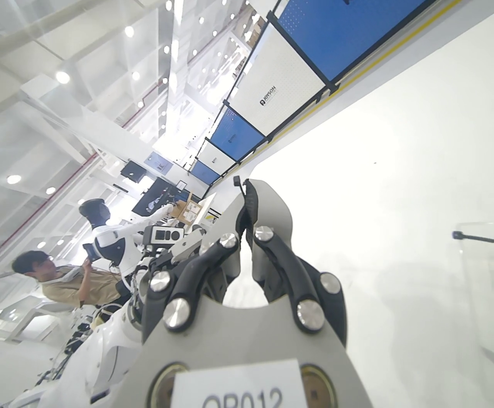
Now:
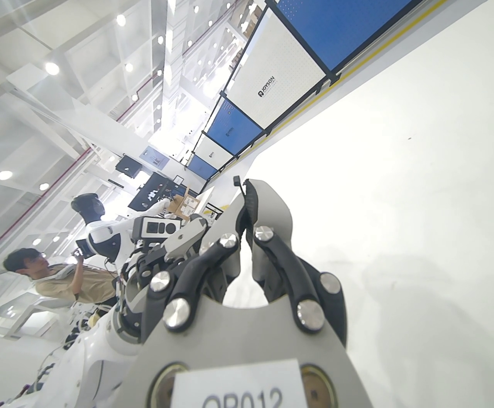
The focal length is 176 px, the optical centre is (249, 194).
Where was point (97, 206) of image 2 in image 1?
[104, 211]
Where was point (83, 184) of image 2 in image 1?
[89, 188]
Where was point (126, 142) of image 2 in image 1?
[131, 148]
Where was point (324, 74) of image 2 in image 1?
[323, 84]
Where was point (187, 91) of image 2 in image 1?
[191, 98]
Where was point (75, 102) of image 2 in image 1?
[83, 110]
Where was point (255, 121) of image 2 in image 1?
[257, 129]
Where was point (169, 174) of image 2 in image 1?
[172, 179]
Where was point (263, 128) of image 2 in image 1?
[265, 135]
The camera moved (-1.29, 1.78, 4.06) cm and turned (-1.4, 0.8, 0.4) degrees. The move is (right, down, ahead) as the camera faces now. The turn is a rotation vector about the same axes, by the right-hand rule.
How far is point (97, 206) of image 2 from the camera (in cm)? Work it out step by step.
Same point in image 1: (104, 211)
Lens distortion: too large to triangulate
Depth by eye: about 145.2 cm
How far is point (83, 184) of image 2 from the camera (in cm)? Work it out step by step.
Same point in image 1: (89, 188)
Lens distortion: too large to triangulate
Depth by eye: about 524.9 cm
